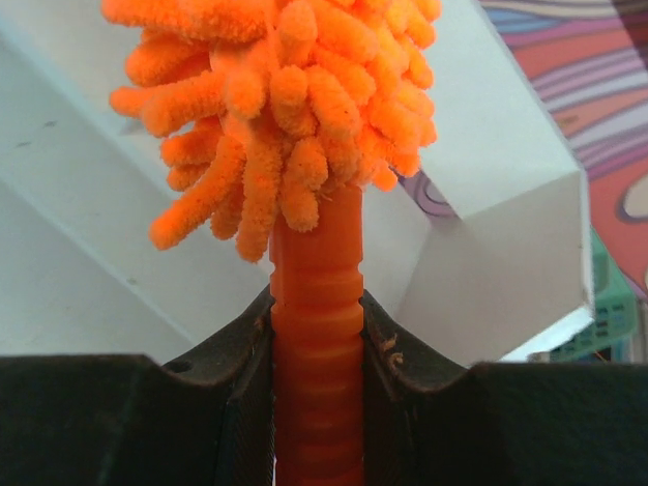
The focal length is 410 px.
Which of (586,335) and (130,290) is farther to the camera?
(586,335)

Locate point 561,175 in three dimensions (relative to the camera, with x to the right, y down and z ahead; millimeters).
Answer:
(146, -41, 251)

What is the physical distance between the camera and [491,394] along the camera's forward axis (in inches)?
1.34

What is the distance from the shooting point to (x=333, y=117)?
8.2 cm

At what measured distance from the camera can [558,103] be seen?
0.49 m

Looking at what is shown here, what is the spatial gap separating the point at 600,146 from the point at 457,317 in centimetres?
41.6

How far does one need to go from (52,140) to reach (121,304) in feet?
0.56

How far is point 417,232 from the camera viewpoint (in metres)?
0.31

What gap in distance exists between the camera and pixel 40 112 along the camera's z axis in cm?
28.6

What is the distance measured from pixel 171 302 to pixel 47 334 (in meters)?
0.14

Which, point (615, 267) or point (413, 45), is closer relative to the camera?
point (413, 45)

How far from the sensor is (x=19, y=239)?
357 millimetres

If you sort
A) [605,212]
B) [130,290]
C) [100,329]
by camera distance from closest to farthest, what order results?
[130,290] → [100,329] → [605,212]

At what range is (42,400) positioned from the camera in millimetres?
32

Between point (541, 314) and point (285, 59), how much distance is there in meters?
0.16

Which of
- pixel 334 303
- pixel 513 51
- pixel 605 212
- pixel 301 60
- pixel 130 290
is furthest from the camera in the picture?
pixel 605 212

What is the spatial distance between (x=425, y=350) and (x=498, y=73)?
0.20 metres

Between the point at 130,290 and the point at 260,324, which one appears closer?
the point at 260,324

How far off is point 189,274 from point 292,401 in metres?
0.23

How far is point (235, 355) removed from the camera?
0.267ft

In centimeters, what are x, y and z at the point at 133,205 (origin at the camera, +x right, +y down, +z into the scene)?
(-14.3, -2.8, 30.6)

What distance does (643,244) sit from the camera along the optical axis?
0.55m

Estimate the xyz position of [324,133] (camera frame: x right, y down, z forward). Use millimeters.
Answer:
(0, -23, 87)
